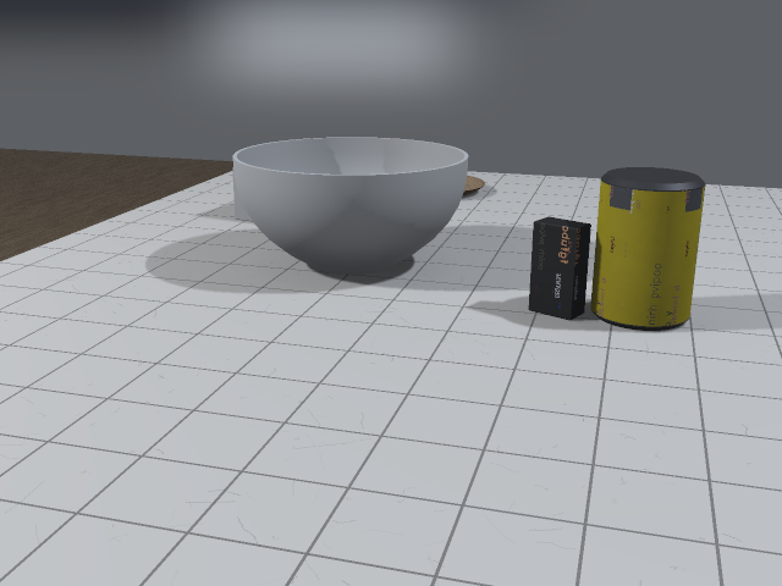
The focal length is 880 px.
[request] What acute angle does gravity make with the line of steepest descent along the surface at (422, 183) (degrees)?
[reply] 2
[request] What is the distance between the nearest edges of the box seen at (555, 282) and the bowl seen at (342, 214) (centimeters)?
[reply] 9.3
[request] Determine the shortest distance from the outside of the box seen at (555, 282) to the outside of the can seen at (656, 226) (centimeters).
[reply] 0.5
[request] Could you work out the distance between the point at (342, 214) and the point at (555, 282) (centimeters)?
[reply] 17.5
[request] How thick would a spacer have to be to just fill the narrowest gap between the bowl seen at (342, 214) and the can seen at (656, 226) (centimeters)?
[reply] 12.9
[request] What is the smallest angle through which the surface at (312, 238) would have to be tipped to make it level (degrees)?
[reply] 56
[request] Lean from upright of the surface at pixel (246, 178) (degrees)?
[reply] 4
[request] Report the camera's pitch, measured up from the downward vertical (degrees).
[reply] 72
